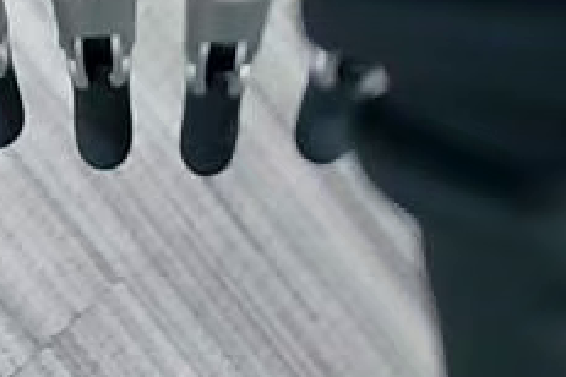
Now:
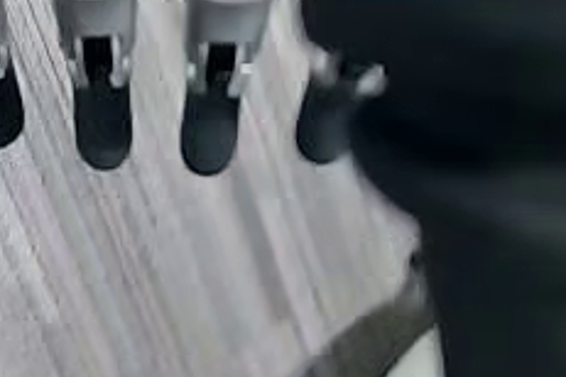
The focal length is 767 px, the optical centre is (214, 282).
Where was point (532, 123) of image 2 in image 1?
on the gripper
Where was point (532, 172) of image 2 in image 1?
on the gripper
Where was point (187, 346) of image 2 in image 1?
out of view
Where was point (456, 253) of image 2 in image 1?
on the gripper
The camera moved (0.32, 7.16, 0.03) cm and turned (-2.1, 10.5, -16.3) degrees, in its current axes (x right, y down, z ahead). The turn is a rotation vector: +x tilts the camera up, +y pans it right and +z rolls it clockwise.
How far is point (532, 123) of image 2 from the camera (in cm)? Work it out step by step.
In image 1: it moves with the camera, so can't triangulate
Estimated depth ≈ 5.4 cm
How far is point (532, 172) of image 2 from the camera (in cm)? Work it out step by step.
In image 1: it moves with the camera, so can't triangulate
Estimated depth ≈ 5.6 cm
